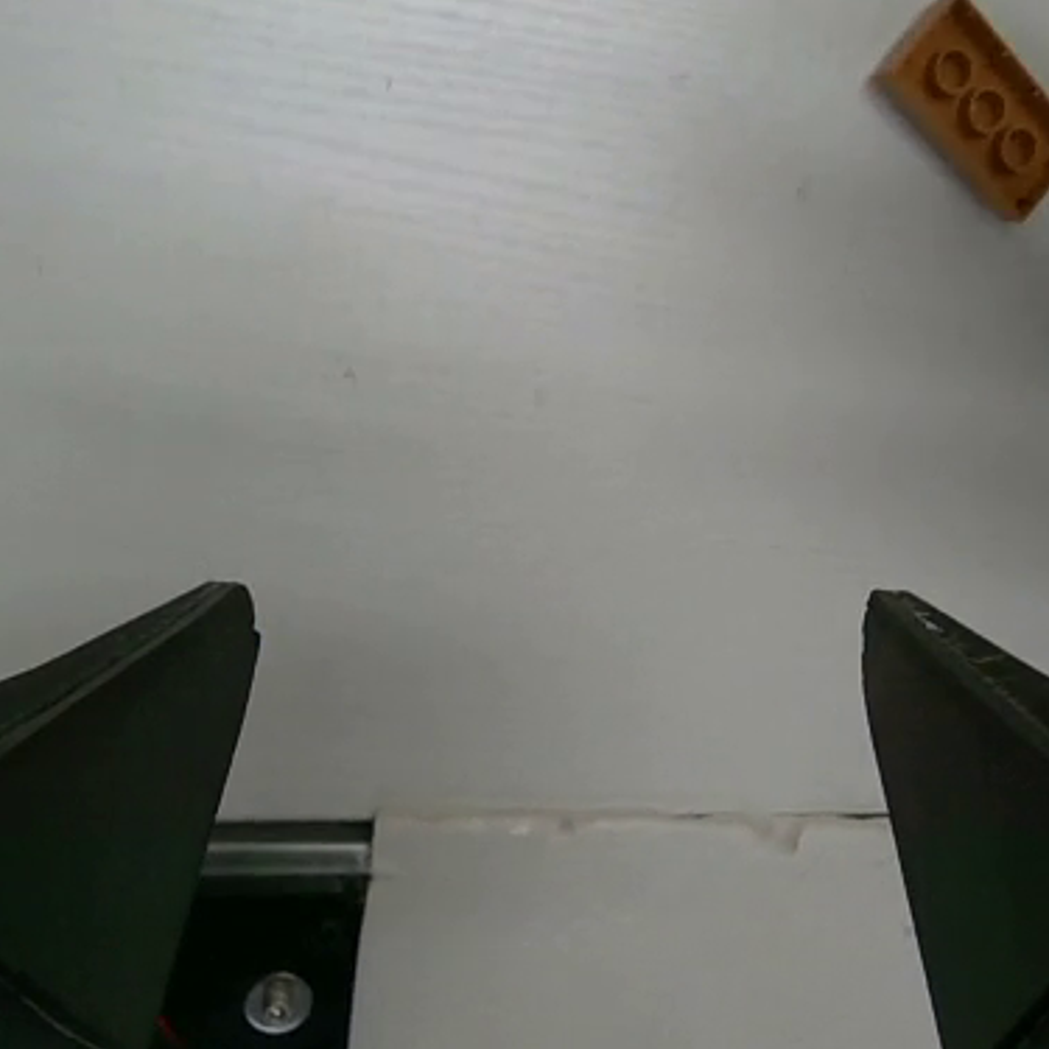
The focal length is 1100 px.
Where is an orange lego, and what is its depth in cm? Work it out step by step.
Location: (952, 74)
Edges: (940, 149), (1024, 67)
Apparent size = √((1024 - 940)² + (149 - 67)²) = 117 px
Actual size ≈ 3.5 cm
Depth = focal length × actual size / apparent size = 1100 × 3.5 / 117 = 32.9 cm
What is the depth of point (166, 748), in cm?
12.1
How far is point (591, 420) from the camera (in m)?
0.324
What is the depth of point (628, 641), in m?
0.343
